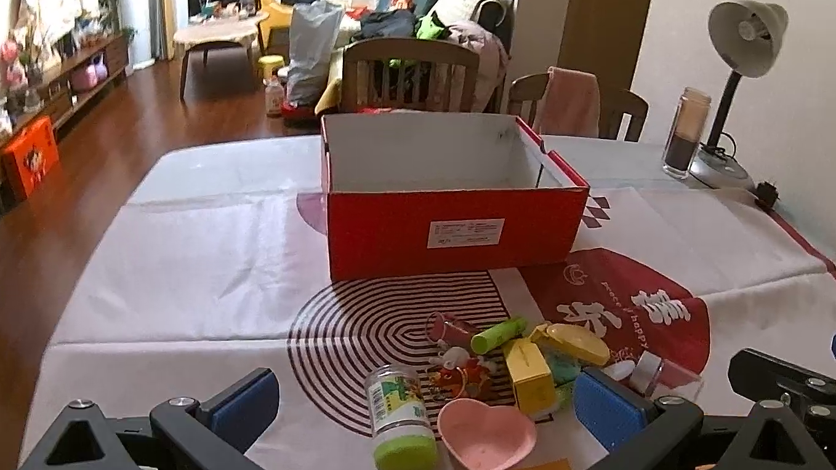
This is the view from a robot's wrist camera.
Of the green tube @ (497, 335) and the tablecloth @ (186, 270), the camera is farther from the tablecloth.
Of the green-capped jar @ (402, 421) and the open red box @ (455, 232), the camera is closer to the green-capped jar.
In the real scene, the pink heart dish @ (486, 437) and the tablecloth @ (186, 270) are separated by 35.6 cm, point to point.
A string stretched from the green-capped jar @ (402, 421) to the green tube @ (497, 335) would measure 11.4 cm.
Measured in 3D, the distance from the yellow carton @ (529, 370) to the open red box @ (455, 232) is 17.5 cm.
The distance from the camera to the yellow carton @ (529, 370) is 33.4 cm.
